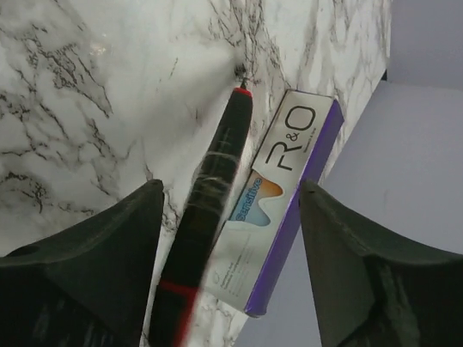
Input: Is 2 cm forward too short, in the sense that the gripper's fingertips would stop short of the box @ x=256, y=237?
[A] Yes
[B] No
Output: [A] Yes
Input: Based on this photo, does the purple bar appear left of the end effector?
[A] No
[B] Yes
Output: [A] No
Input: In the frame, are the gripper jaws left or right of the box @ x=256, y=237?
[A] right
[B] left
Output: [B] left
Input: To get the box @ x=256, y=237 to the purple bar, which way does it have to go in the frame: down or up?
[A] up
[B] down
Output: [B] down
